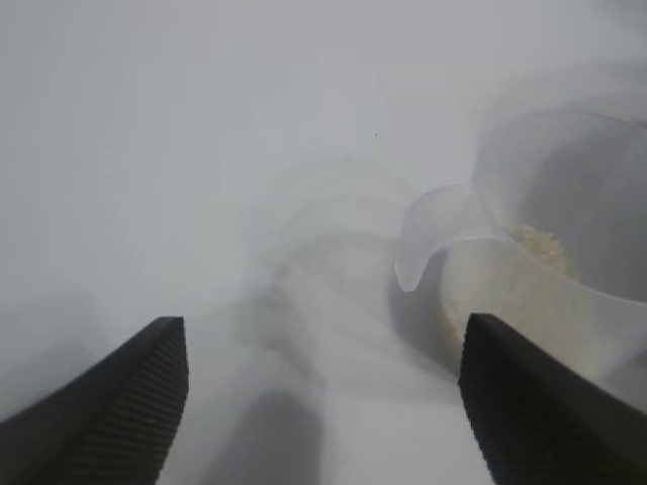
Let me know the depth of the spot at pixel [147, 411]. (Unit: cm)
9.9cm.
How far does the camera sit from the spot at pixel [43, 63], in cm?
30.3cm.
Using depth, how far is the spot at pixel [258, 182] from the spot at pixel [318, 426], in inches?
4.7in.
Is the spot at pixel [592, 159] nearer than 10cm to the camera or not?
No.
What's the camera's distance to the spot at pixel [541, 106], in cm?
30.8cm.
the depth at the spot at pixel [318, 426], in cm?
18.5cm.
